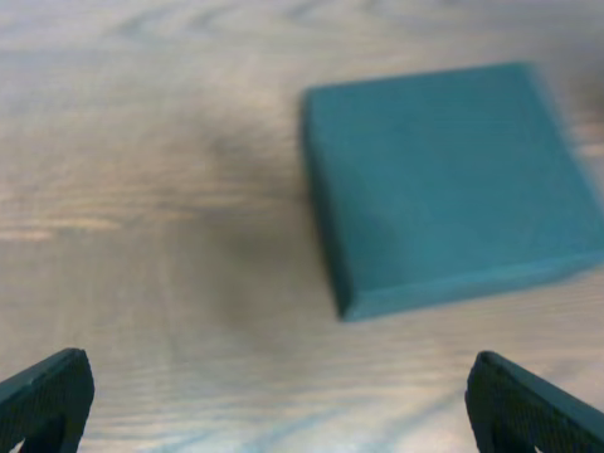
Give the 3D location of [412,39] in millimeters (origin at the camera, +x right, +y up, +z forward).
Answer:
(128, 220, 487)

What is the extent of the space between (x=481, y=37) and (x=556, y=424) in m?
0.53

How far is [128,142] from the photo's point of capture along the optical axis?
1.320ft

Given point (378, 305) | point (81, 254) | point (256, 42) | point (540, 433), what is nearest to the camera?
point (540, 433)

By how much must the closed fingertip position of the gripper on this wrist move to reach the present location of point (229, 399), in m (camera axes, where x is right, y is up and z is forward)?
(-0.050, -0.102, 0.222)

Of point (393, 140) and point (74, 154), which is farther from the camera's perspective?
point (74, 154)

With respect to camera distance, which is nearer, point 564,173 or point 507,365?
point 507,365

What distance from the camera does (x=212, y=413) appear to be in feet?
1.02

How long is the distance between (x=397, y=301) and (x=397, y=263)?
3.2 centimetres

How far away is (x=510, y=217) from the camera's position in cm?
30.6

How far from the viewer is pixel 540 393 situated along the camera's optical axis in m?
0.07

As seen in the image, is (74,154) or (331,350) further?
(74,154)

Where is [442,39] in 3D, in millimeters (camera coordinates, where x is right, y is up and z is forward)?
(164, 220, 491)

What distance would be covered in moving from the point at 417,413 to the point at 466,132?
0.737 feet

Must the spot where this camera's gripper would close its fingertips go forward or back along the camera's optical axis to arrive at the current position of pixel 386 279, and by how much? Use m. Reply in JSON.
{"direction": "forward", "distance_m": 0.185}

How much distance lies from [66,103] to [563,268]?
482 mm

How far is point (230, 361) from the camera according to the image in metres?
0.33

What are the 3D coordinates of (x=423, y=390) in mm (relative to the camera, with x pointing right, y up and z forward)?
(96, -131, 332)

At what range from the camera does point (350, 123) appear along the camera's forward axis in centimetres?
32.9

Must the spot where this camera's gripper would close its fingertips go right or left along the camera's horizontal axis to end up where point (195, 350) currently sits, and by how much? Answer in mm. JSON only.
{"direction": "left", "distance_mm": 80}

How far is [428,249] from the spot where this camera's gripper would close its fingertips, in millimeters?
218

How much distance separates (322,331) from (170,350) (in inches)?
4.97

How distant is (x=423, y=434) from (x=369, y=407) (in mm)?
45

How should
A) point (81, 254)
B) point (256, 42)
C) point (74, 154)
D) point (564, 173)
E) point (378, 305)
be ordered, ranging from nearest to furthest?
point (378, 305) → point (564, 173) → point (81, 254) → point (74, 154) → point (256, 42)

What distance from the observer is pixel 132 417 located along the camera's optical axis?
0.30 m

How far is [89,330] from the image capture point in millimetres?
328

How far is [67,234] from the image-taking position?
1.178 ft
